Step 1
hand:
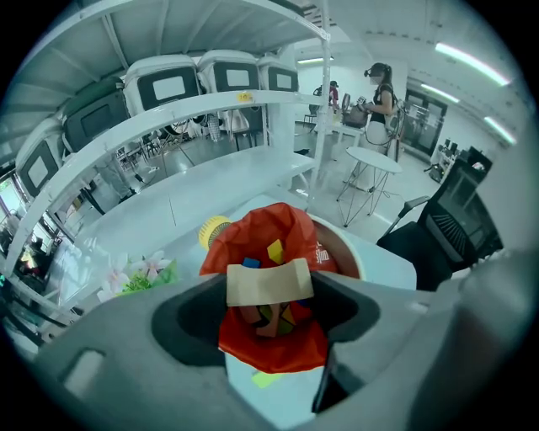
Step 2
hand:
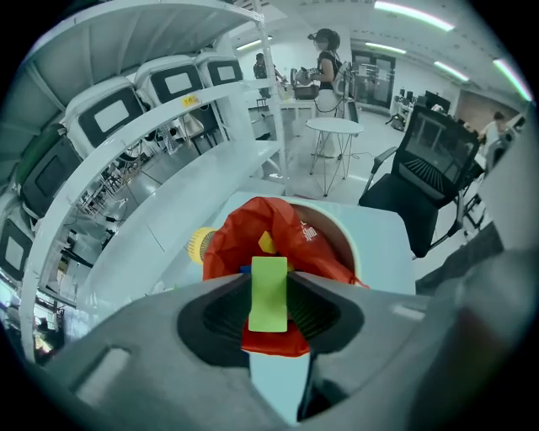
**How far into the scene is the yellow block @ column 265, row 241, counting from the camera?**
~0.221 m

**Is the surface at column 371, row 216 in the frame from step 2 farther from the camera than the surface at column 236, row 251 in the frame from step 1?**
Yes

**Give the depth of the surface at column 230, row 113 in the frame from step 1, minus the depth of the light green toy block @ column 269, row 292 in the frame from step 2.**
2.271 m

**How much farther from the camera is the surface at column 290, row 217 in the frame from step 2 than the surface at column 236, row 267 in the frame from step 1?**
0.086 m

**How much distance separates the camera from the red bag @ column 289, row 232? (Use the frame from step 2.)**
~0.181 m

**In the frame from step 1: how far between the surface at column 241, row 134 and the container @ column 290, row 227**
~1.453 m

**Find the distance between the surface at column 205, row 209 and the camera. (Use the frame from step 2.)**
~0.500 m

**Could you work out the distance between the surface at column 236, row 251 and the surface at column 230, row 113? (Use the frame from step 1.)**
~3.281 m

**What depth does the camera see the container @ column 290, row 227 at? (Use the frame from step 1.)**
~0.170 m

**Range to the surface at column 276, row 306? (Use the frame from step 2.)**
~0.105 m

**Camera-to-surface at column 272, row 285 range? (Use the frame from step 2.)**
~0.108 m

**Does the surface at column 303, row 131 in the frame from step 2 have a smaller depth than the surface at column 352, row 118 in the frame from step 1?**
No

